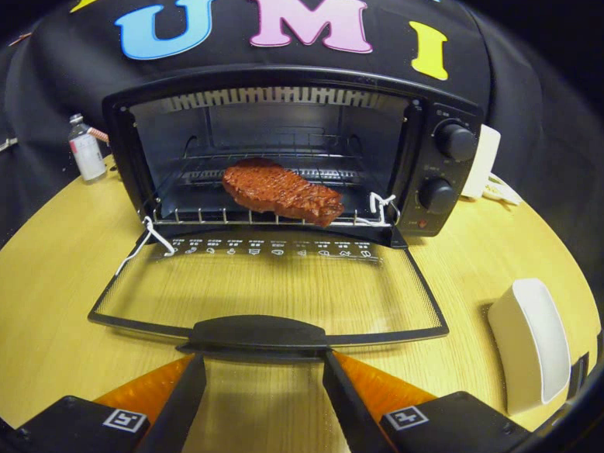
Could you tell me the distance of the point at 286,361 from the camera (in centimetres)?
14.1

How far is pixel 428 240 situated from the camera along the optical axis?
29.2cm

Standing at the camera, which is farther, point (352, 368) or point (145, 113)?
point (145, 113)

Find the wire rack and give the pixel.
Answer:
(254,216)

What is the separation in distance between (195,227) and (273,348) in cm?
16.4

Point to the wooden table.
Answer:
(29, 308)

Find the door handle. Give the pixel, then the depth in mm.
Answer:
(260, 333), 141 mm

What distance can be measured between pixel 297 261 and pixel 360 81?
7.66 inches

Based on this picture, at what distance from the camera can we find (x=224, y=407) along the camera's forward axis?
11.9 centimetres

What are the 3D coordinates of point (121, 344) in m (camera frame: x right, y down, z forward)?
(-0.146, 0.108, 0.148)

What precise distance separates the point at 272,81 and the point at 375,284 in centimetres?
21.2

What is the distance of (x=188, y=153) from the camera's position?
1.001ft

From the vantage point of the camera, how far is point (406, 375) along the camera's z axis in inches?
5.75

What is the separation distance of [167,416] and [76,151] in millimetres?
591

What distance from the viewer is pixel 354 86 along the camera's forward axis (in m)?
0.161

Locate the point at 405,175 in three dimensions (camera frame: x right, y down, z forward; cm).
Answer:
(9.5, -5.5, 21.7)

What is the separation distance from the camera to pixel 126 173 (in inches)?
7.52

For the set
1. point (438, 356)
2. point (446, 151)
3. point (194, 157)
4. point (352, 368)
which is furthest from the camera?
point (194, 157)

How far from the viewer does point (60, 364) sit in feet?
0.361

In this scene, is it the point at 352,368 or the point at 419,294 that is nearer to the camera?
the point at 352,368
